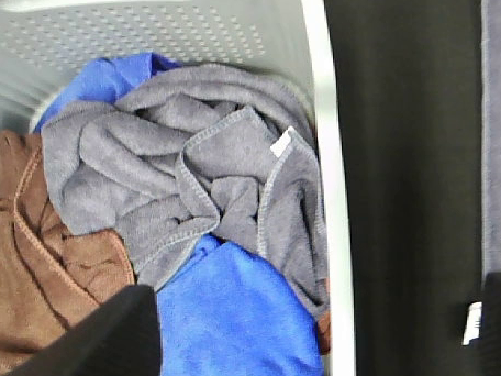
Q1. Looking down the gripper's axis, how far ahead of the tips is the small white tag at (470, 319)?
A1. about 242 mm

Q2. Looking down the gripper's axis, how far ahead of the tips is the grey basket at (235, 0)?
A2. about 234 mm

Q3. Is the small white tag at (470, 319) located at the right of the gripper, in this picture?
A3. yes

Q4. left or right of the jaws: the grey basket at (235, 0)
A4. left

